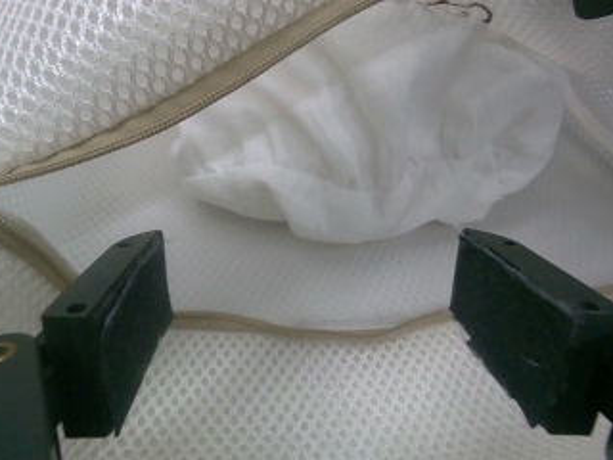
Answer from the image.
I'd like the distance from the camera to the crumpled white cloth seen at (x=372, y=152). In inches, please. Roughly 6.4 in.
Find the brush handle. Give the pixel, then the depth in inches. This photo doesn't show any brush handle.
